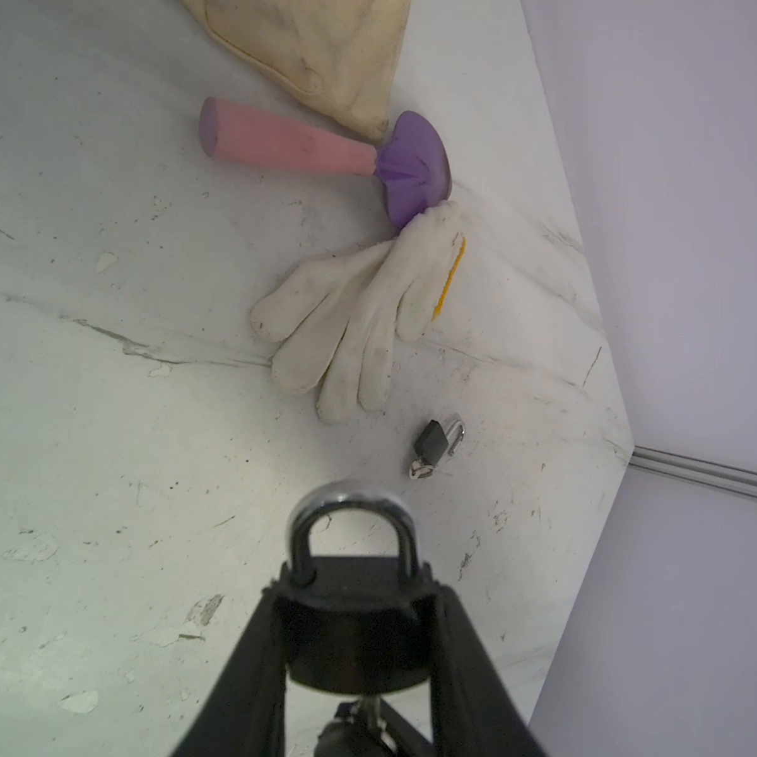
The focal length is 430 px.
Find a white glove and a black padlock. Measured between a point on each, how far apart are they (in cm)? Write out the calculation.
White glove: at (339, 306), depth ≈ 28.2 cm
Black padlock: at (356, 605), depth ≈ 8.3 cm
Gap across the image ≈ 8.5 cm
Depth gap = 28.2 − 8.3 = 19.9 cm
Straight-line distance = √(gap across the image² + depth gap²) = √(8.5² + 19.9²) = 21.6 cm
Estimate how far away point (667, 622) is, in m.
0.643
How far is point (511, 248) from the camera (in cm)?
42.9
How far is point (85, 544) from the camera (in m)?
0.211
